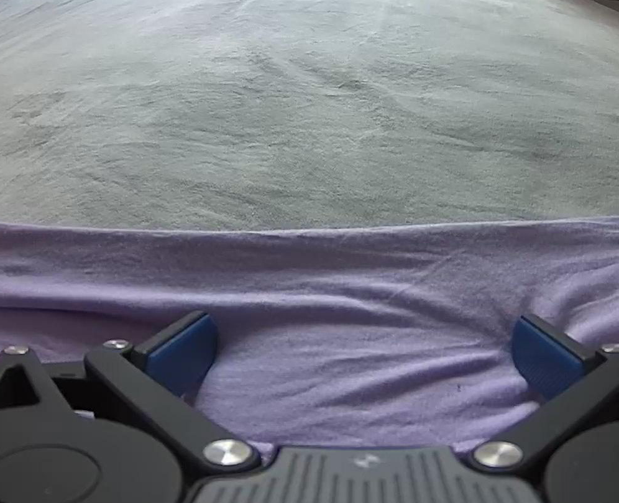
(1) Find the distance between point x=8, y=247 and the camera. Tell me briefly.
Solution: Point x=8, y=247 lies at roughly 19.0 centimetres from the camera.
(2) Find the distance between point x=603, y=133 and the camera. Tell me briefly.
Solution: Point x=603, y=133 lies at roughly 24.7 centimetres from the camera.
(3) Find the distance between point x=457, y=133 and the camera. Tell me briefly.
Solution: Point x=457, y=133 lies at roughly 25.3 centimetres from the camera.
(4) Find the distance between point x=514, y=346 and the camera. Tell me briefly.
Solution: Point x=514, y=346 lies at roughly 13.6 centimetres from the camera.
(5) Find the distance between point x=66, y=105 and the camera. Tell me briefly.
Solution: Point x=66, y=105 lies at roughly 31.8 centimetres from the camera.
(6) Find the distance between point x=229, y=124 and the camera. Tell me briefly.
Solution: Point x=229, y=124 lies at roughly 27.2 centimetres from the camera.
(7) depth of point x=349, y=211
Tell me briefly.
Solution: The camera's distance to point x=349, y=211 comes out to 20.4 centimetres.
(8) how far is it point x=8, y=247 to point x=457, y=133
Use a full sentence.
Solution: In the real scene, point x=8, y=247 and point x=457, y=133 are separated by 25.0 centimetres, point to point.
